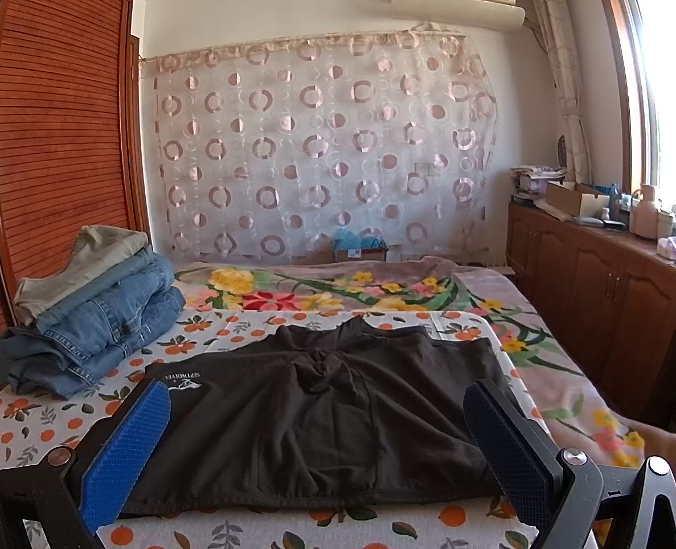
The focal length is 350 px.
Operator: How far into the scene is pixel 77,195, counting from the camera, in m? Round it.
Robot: 0.97 m
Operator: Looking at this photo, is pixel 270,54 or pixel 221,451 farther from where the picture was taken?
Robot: pixel 270,54
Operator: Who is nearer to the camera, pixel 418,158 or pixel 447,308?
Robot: pixel 447,308
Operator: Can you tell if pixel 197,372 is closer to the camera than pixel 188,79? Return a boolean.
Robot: true
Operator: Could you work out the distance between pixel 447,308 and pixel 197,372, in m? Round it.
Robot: 0.94 m
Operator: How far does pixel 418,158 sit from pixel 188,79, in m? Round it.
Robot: 1.63 m
